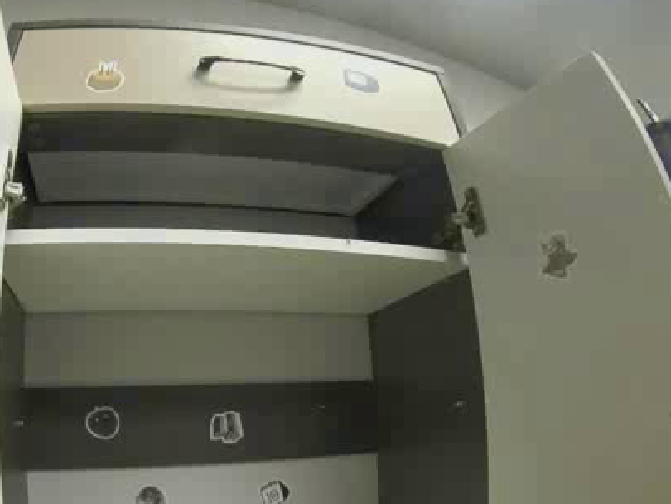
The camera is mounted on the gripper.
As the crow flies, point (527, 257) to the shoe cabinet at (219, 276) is 0.318 m.
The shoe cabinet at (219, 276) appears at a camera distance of 0.559 m.
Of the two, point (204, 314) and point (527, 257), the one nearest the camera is point (527, 257).
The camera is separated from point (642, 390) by 0.347 m.
